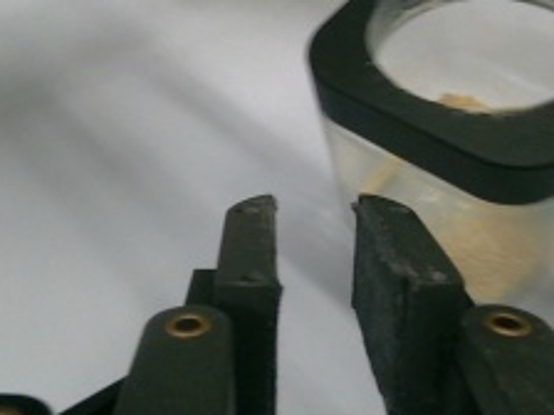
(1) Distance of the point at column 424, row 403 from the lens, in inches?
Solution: approximately 3.1 inches
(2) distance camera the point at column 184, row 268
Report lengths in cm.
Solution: approximately 21.3 centimetres
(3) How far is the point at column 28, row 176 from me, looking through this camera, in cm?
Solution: approximately 26.4 centimetres
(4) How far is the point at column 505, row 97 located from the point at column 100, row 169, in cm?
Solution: approximately 18.3 centimetres
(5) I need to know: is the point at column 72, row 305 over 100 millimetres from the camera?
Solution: yep
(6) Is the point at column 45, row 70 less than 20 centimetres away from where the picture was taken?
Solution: nope
